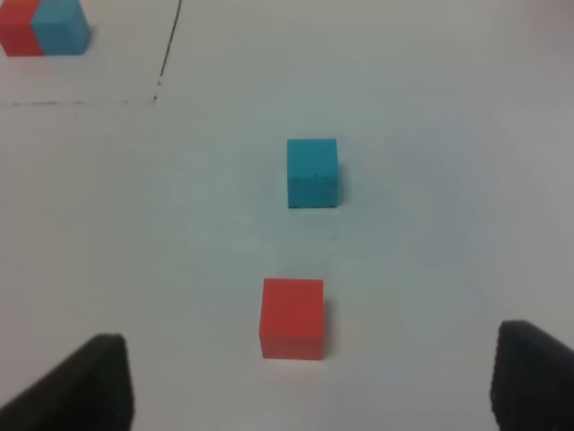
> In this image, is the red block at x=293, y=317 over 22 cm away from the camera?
yep
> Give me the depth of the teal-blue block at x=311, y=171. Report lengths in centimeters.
39.5
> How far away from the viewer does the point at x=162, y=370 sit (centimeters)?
34.0
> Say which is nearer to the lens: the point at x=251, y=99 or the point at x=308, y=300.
point at x=308, y=300
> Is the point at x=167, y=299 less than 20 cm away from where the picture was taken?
nope
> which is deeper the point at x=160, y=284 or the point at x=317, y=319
point at x=160, y=284
